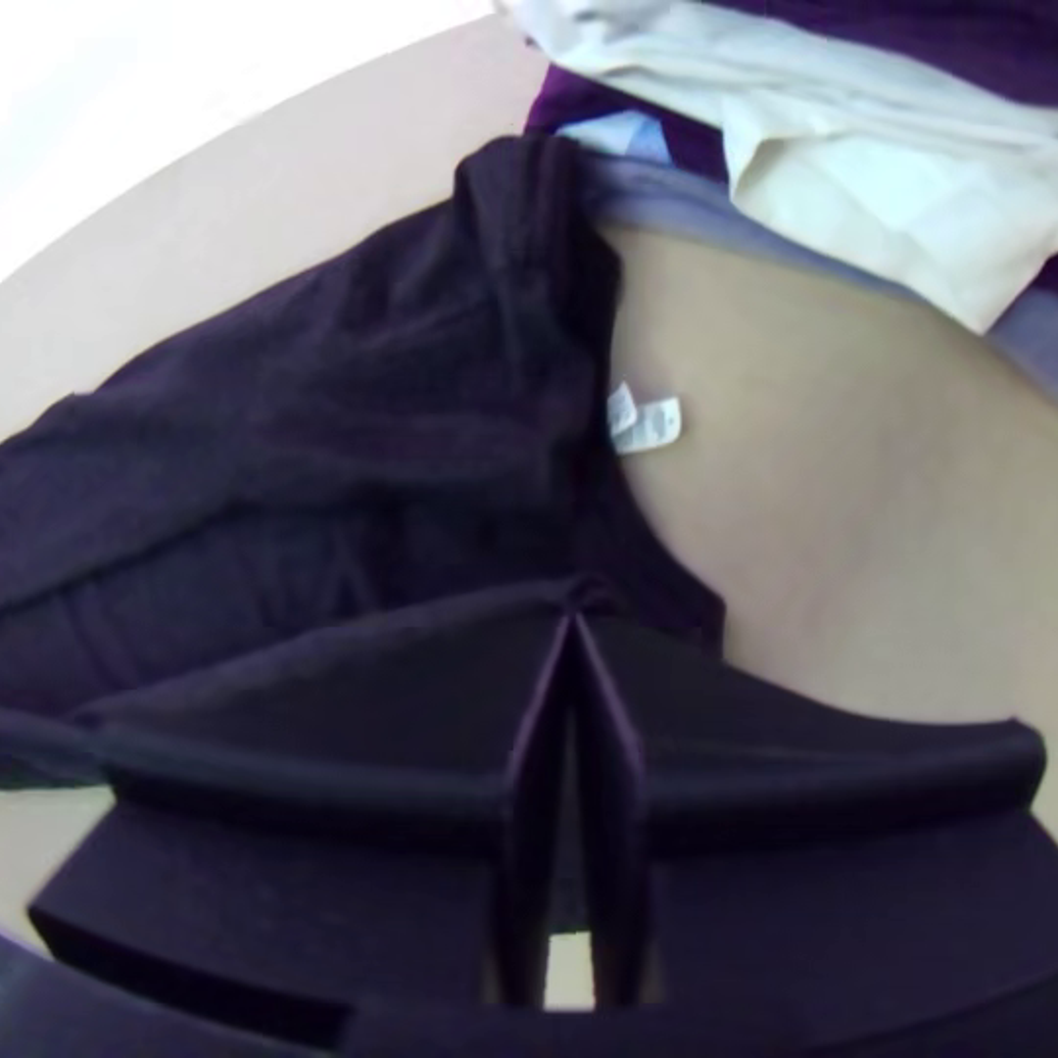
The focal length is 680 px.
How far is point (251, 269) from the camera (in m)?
0.328
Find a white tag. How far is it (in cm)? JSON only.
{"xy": [647, 424], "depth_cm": 25.1}
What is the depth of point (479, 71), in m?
0.317
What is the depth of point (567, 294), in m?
0.250
